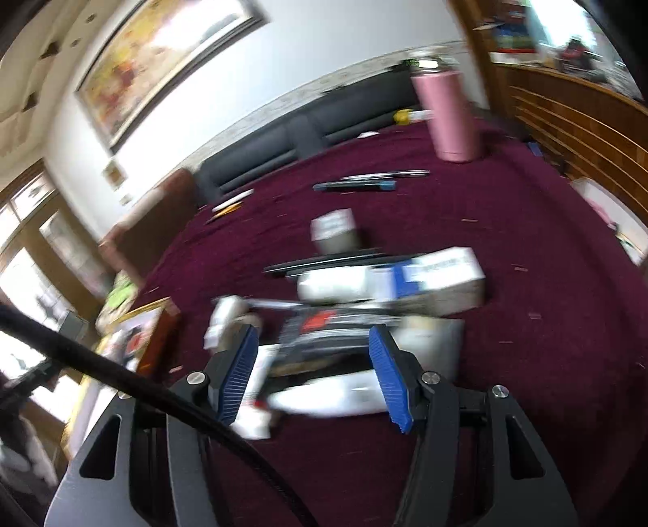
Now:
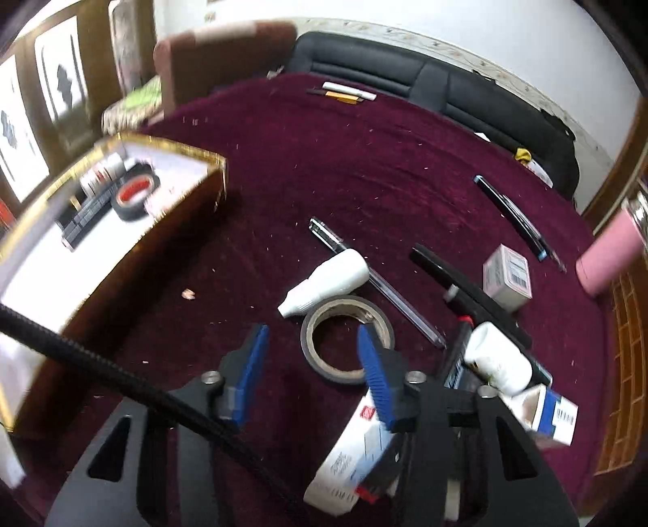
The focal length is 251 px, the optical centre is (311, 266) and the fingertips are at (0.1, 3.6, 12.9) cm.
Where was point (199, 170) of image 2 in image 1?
[156, 314]
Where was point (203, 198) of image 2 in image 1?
[164, 326]
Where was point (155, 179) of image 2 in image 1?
[142, 332]
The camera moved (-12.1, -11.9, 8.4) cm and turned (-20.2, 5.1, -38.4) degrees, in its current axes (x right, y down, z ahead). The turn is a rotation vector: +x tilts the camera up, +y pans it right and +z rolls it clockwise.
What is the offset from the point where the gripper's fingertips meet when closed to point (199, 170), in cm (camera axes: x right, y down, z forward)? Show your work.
Same point in image 1: (156, 314)
Lens distortion: too large to triangulate
Estimated depth: about 20.5 cm
Right of the camera: about -10.4 cm
Down from the camera: about -9.0 cm
From the fingertips = (right, down, depth) - fingertips = (-10.4, -9.0, 20.5) - (0.1, 3.6, 12.9) = (-10.5, -12.6, 7.6) cm
Is that point where the fingertips would close? no
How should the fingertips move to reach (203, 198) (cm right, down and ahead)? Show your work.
Same point in image 1: (164, 326)
Lens distortion: too large to triangulate
Estimated depth: about 19.4 cm
Right of the camera: about -9.2 cm
Down from the camera: about -5.8 cm
From the fingertips = (right, down, depth) - fingertips = (-9.2, -5.8, 19.4) - (0.1, 3.6, 12.9) = (-9.3, -9.4, 6.5) cm
Is that point where the fingertips would close? no
